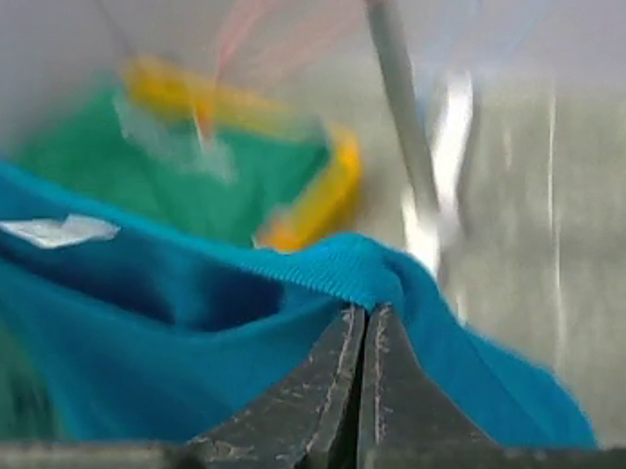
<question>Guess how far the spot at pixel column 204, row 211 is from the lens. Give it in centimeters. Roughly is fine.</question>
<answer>Around 80 centimeters</answer>
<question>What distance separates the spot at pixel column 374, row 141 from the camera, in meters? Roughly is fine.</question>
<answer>Around 0.85 meters</answer>
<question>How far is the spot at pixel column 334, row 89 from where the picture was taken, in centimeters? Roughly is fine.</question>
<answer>Around 92 centimeters</answer>
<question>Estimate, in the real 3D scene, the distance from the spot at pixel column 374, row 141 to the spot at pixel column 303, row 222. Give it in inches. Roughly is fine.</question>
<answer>Around 8 inches</answer>
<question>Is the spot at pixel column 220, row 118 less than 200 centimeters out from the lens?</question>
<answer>Yes</answer>
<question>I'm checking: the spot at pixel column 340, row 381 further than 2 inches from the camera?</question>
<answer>Yes</answer>
